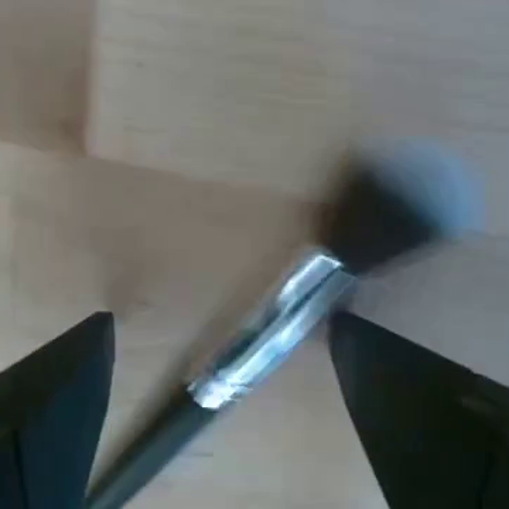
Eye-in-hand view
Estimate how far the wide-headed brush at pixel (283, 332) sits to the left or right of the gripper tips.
1.1 cm to the right.
